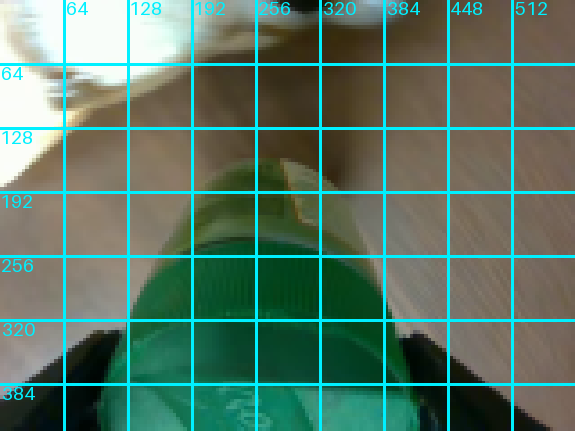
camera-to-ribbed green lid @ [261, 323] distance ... 67 mm
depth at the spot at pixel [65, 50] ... 134 mm
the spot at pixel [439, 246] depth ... 183 mm
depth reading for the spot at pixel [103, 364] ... 76 mm
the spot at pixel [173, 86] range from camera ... 167 mm
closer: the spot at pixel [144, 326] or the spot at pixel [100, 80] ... The spot at pixel [144, 326]
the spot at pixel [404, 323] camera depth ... 196 mm
